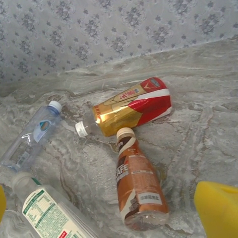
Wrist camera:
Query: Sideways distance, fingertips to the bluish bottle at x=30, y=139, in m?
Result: Left by 0.138 m
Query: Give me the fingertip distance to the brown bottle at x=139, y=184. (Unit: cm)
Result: 16.6 cm
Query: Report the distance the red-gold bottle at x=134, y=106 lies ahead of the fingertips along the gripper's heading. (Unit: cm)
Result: 24.7 cm
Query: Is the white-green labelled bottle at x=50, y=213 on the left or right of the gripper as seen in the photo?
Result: Left
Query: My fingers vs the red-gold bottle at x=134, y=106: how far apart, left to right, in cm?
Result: Right by 6.4 cm
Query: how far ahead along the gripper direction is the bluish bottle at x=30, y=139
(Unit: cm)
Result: 27.2 cm
